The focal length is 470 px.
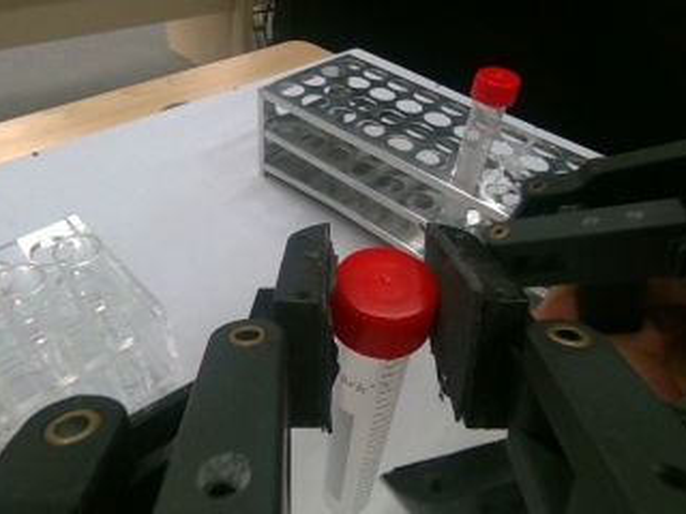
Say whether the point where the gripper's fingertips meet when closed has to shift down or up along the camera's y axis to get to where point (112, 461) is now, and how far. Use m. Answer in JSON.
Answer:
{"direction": "down", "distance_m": 0.022}

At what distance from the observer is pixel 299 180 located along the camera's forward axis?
347mm

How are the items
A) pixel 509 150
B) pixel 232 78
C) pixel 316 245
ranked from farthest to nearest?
pixel 232 78
pixel 509 150
pixel 316 245

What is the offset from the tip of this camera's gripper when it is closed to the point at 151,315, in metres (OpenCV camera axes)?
(-0.082, 0.021, 0.069)

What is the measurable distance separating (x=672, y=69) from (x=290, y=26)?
41.07 inches

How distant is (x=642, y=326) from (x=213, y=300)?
0.216 meters

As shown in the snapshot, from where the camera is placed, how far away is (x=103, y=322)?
176mm

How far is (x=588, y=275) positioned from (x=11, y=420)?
0.193 meters

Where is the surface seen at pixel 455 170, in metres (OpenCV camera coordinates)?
(0.064, -0.049, 0.265)

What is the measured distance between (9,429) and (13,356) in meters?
0.025

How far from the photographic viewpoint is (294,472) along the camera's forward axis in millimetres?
212

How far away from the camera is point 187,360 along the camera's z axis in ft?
0.808

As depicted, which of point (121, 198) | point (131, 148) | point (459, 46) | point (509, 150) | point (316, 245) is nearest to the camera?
point (316, 245)

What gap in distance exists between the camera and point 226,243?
314mm

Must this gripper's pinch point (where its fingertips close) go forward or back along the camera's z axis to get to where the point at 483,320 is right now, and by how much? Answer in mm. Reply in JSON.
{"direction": "back", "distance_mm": 36}

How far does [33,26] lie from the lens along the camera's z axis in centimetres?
126.5

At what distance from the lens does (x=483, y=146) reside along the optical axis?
247mm

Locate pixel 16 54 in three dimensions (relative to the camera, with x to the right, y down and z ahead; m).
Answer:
(-1.410, -0.875, 1.954)

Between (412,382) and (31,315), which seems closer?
(31,315)

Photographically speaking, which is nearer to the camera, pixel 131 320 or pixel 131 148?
pixel 131 320

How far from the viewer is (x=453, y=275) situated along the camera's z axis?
8.9 cm

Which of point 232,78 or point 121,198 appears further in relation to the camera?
point 232,78

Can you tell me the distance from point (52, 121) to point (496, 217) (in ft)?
1.354

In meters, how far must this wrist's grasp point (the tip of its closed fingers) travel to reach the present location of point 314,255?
0.025

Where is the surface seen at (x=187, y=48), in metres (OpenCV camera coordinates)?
(-0.699, -0.941, 2.068)

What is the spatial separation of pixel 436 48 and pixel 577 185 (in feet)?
3.479

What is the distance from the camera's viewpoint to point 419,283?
94 millimetres
